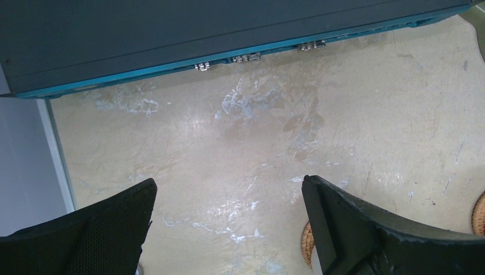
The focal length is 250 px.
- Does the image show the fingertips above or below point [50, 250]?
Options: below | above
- above
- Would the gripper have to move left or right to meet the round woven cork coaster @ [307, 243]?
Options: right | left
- right
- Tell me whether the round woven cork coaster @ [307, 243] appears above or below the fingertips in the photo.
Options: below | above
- below
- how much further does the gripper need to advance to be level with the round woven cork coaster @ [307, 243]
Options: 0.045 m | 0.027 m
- 0.027 m
